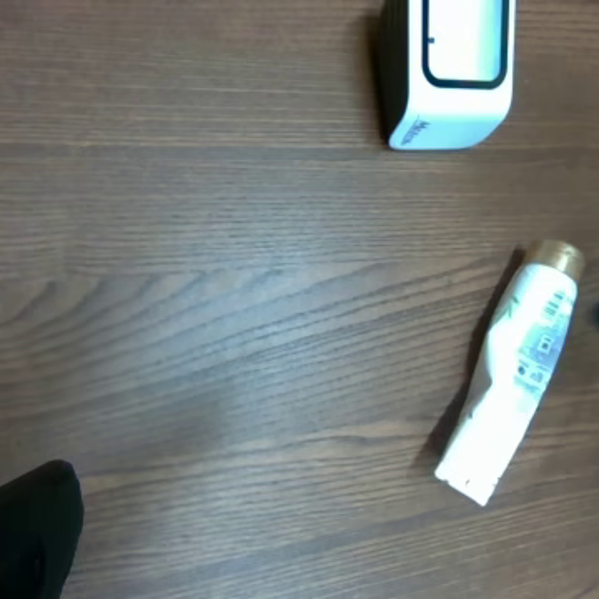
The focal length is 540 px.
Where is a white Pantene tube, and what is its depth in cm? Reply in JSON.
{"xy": [531, 318], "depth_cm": 41.8}
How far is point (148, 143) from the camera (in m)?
0.37
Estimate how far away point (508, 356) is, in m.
0.41
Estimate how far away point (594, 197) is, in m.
0.51
